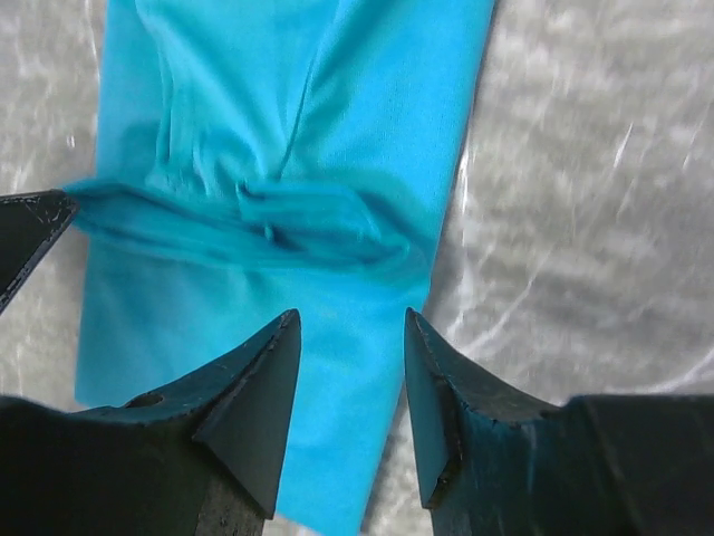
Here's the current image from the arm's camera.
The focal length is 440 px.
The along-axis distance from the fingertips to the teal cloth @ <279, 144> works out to 10.1 cm.
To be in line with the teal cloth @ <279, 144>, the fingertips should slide 3.8 cm to the left.
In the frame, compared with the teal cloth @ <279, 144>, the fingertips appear lower.
